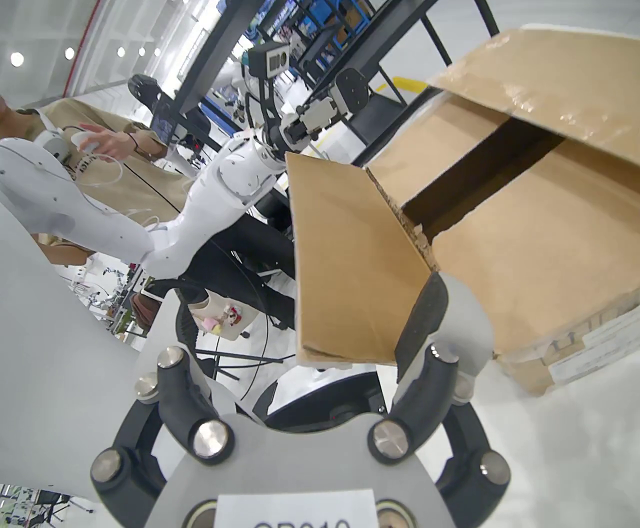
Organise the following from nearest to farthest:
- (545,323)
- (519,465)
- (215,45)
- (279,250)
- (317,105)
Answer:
(545,323)
(519,465)
(317,105)
(215,45)
(279,250)

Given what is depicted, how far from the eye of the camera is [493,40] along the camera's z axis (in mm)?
270

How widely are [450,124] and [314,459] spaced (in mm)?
350

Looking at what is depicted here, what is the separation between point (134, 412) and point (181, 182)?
85.8 centimetres

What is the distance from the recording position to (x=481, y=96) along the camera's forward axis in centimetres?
23.1

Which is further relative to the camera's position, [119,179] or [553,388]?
[119,179]

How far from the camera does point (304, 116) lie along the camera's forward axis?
363mm

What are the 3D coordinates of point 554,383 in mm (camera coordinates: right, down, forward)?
(227, 113, 211)

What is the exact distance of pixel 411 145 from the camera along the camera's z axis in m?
0.309

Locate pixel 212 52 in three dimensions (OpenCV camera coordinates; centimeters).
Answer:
(-25.0, -52.6, 57.0)

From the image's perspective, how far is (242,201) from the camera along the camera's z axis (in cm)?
49.4

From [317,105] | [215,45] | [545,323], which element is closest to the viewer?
[545,323]

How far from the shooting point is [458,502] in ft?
0.192

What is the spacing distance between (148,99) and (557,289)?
69.85 inches

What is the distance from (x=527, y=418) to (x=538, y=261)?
0.614 ft

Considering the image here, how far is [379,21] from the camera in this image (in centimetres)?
79.3

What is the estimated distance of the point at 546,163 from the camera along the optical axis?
174mm

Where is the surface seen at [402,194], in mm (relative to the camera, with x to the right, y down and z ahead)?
(105, -80, 281)

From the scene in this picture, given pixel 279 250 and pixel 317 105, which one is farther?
pixel 279 250

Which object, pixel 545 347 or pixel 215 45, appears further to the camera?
pixel 215 45

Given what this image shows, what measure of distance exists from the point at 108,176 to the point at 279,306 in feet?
2.452

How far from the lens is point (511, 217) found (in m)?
0.176

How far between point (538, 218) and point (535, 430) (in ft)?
0.687
